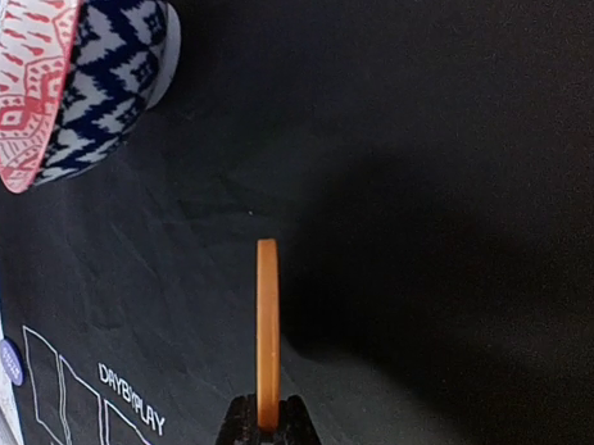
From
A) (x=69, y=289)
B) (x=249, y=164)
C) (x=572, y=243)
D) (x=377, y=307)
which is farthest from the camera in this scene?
(x=69, y=289)

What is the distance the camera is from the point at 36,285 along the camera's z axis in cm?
29.1

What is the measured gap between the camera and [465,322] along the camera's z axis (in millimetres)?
89

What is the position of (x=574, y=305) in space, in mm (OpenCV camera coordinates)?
(54, 17, 73)

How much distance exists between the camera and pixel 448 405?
0.301 ft

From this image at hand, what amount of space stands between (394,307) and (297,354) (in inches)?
1.41

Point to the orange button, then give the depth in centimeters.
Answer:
[268, 309], 8.3 centimeters

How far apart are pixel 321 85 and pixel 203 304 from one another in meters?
0.085

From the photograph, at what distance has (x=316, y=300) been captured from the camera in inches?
4.57

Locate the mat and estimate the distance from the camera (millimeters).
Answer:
[427,141], 92 millimeters

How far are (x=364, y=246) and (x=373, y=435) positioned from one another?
5.1 cm

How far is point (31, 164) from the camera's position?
14.7 cm

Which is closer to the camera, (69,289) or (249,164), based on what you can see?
(249,164)

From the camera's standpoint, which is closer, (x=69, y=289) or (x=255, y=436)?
(x=255, y=436)

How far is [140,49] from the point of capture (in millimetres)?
115

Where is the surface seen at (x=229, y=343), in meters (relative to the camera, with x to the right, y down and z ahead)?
(-0.022, 0.040, 0.142)

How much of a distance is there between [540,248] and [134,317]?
16.7 centimetres

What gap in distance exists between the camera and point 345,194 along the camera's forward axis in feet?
0.354

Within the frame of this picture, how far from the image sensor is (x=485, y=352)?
86mm
